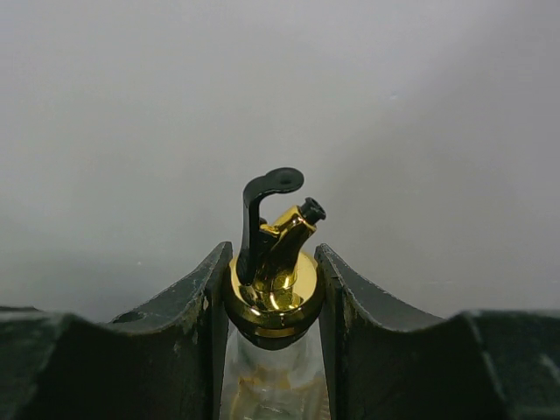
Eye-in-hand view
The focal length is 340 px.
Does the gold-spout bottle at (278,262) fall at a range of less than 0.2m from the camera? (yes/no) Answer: yes
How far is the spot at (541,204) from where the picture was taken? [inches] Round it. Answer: 13in.
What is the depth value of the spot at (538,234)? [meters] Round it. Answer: Maybe 0.35m.
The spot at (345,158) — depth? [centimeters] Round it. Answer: About 30cm.
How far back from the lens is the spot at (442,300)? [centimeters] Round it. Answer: About 43cm from the camera.
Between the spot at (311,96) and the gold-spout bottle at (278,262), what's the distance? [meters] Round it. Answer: Around 0.18m.
